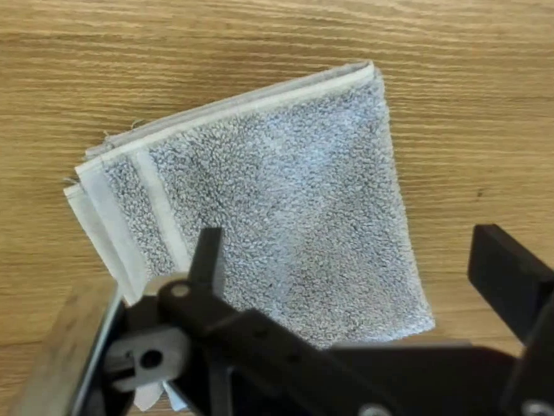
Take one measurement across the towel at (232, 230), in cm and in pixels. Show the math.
True size ≈ 17.8 cm
Edge pixels: (102, 259), (400, 195)
Size in the image = √((400 - 102)² + (259 - 195)²) = 305 px
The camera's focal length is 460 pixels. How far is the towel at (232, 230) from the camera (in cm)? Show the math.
Depth = focal length · true size / size in the image = 460 · 17.8 / 305 = 26.8 cm
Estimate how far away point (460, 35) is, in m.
0.259
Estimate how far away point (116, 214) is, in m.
0.252
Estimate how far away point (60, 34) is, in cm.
24.1
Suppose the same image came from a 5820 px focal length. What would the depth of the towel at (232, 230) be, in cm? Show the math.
Depth = focal length · true size / size in the image = 5820 · 17.8 / 305 = 339.7 cm
